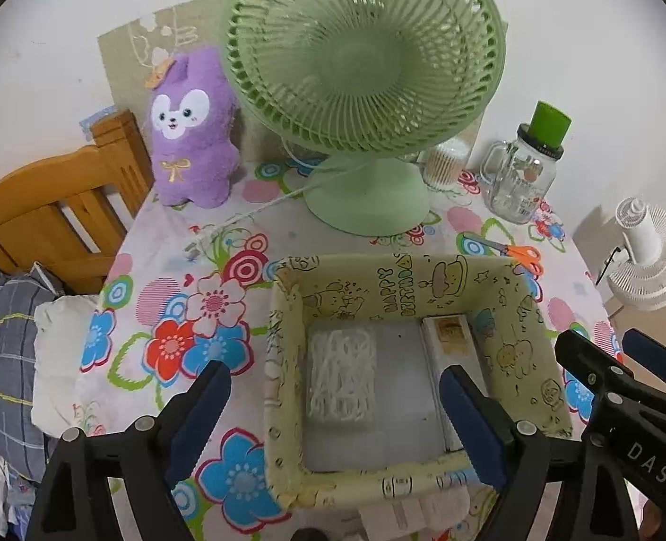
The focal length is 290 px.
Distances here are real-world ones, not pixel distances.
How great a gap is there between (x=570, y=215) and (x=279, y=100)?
0.763 m

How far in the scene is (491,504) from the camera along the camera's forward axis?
0.558ft

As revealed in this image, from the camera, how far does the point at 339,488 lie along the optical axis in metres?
0.115

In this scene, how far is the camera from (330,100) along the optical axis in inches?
7.41

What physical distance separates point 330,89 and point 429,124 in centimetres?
8.4

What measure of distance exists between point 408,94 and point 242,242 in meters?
0.253

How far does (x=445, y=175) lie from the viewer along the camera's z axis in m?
0.401

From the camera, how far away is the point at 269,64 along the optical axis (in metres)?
0.172

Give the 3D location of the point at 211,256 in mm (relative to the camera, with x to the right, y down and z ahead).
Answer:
(-146, -18, 330)

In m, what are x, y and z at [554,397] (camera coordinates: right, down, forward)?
(0.156, 0.087, 0.145)

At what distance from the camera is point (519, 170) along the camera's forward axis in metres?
0.326

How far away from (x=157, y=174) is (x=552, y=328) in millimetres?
563

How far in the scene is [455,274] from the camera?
0.221 meters

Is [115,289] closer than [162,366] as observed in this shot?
No

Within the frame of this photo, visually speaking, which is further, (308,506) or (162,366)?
(162,366)

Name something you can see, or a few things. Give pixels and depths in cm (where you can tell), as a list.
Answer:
- picture label [453, 352]: 23.6 cm
- purple plush [193, 130]: 30.4 cm
- yellow cartoon-print box [509, 328]: 21.0 cm
- wooden chair [51, 210]
- white textured pack [342, 378]: 22.7 cm
- green desk fan [363, 78]: 16.6 cm

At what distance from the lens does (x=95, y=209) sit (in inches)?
17.35

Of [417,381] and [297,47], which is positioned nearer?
[297,47]
